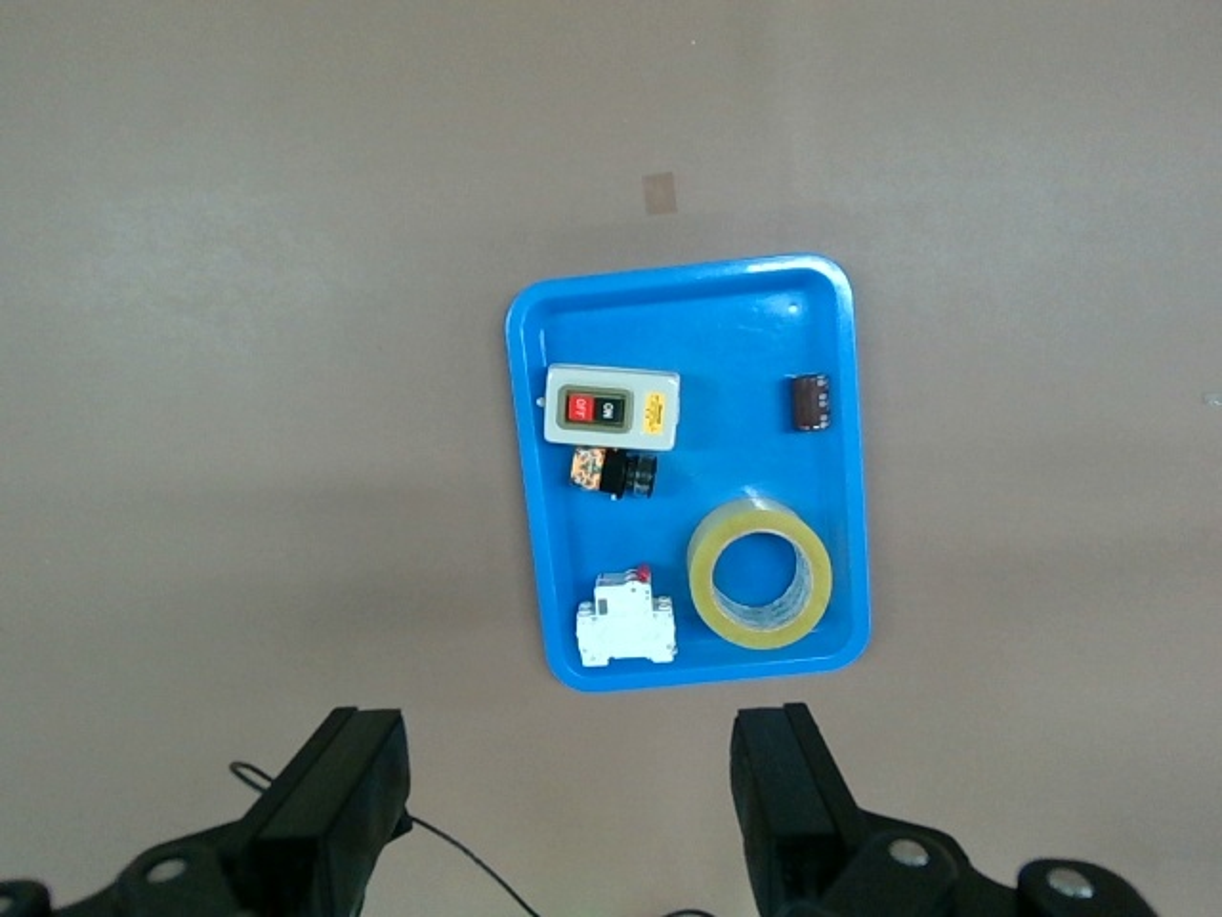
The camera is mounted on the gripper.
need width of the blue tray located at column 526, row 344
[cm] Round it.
26 cm

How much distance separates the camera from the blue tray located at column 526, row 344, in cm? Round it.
57 cm

